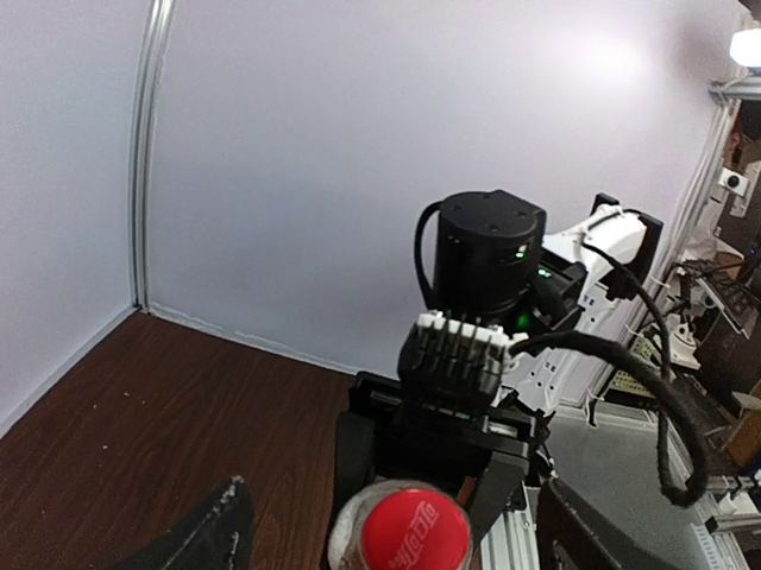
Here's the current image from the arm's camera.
How much more forward travel do the fingers need to be level with the red cap? No need to be exact.
Answer: 1 in
left/right + up/down from the gripper's centerline to the red cap
No need to be exact.
Answer: right: 0 in; down: 2 in
